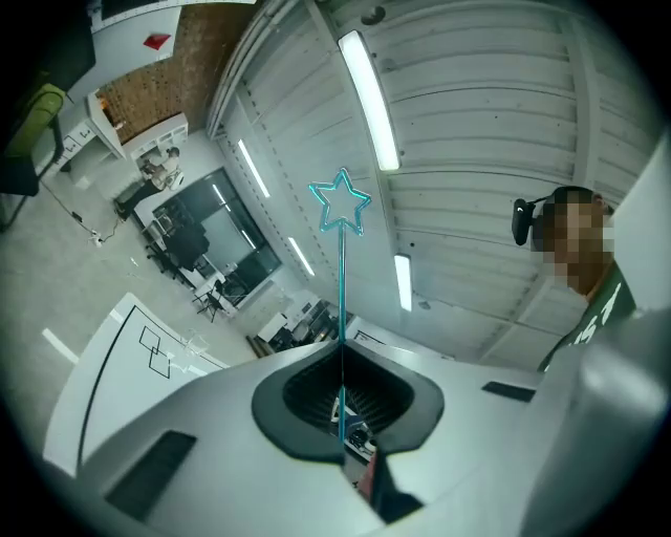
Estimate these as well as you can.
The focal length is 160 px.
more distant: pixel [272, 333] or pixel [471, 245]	pixel [272, 333]
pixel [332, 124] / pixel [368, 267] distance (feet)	8.1
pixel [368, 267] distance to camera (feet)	10.3
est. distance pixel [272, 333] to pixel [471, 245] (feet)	19.0
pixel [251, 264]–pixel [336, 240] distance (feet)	11.0
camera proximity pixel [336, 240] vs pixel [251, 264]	pixel [336, 240]
